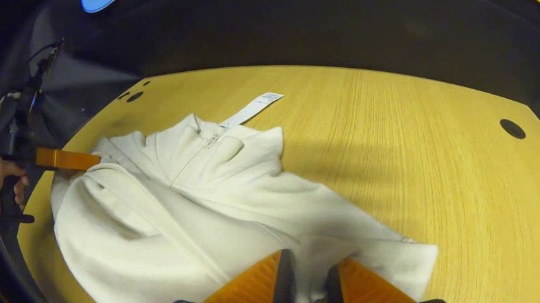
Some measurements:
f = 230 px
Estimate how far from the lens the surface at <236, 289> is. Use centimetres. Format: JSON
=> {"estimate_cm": 8.7}
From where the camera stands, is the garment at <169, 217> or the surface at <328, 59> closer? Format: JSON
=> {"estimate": "garment at <169, 217>"}
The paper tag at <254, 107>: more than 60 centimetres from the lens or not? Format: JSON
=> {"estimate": false}
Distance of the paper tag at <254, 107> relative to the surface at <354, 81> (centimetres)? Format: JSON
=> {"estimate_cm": 18.9}
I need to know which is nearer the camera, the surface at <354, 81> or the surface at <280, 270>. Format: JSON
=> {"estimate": "surface at <280, 270>"}
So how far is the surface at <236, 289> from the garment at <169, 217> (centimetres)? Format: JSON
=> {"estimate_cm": 11.9}
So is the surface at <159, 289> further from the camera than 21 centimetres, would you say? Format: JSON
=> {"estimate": false}
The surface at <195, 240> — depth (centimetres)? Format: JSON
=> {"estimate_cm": 15.8}
